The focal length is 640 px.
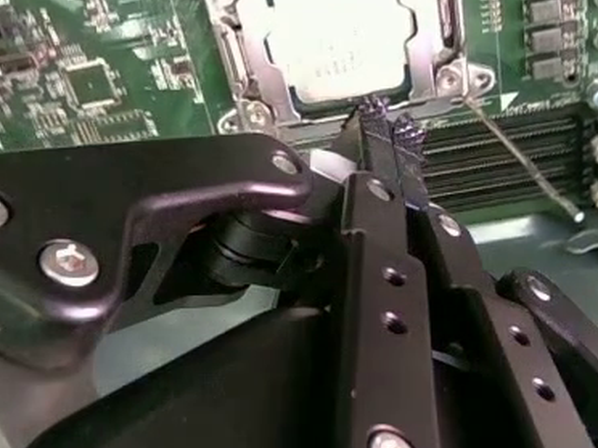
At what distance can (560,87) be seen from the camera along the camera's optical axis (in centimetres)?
22.5

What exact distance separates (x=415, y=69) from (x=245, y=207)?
0.432 feet

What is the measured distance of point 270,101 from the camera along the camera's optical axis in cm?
22.6

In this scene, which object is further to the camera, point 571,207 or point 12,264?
point 571,207

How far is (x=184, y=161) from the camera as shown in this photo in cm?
9.9

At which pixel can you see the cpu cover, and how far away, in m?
[444, 20], 0.207 m

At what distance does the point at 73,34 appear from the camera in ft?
0.726

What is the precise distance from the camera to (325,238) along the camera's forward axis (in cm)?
11.2

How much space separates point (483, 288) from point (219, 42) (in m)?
0.142

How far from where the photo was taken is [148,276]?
0.315ft

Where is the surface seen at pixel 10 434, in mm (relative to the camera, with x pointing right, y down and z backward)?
(-29, 21, -65)

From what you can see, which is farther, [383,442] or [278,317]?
[278,317]

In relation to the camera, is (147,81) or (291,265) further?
(147,81)

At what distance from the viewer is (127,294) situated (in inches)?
3.70

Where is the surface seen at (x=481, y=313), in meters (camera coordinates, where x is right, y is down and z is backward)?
(0.027, 0.013, -0.095)

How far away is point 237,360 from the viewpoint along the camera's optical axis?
0.076m

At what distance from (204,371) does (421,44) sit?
6.53 inches

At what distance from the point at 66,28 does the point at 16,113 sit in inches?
1.61
